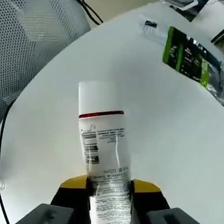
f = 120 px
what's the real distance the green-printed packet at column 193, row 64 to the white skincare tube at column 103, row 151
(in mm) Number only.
202
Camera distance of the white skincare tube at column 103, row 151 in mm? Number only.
100
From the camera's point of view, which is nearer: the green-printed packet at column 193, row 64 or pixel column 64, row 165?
pixel column 64, row 165
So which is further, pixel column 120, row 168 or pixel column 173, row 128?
pixel column 173, row 128
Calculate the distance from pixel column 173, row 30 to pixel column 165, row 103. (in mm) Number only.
163
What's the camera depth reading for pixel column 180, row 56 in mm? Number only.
166
